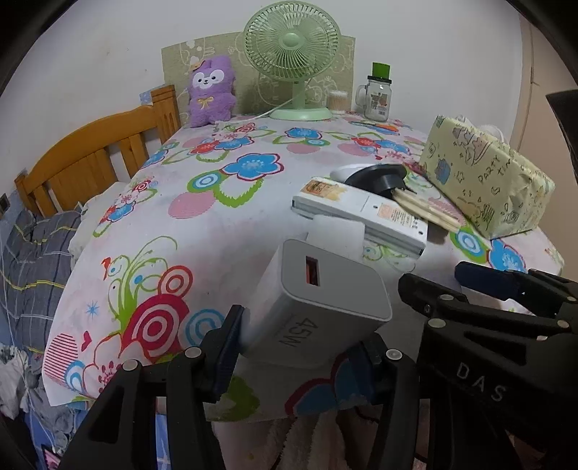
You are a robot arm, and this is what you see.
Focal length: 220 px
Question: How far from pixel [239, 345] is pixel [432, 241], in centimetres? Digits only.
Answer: 18.6

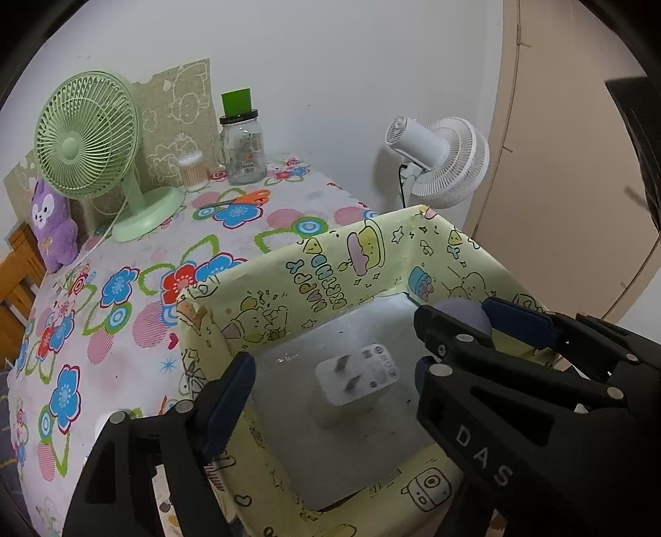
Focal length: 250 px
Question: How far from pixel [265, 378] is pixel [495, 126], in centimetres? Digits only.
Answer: 118.7

